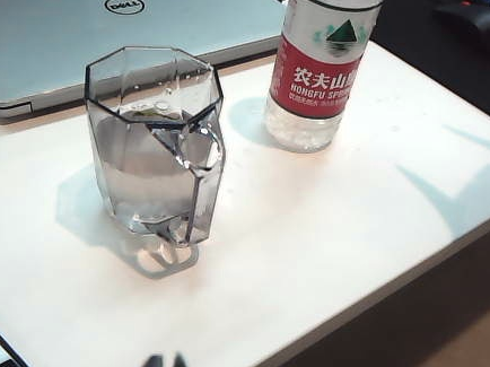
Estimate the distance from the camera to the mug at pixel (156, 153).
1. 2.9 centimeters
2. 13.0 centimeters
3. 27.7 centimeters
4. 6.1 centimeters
3

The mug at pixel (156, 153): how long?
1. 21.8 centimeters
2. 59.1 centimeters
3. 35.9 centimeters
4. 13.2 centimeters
4

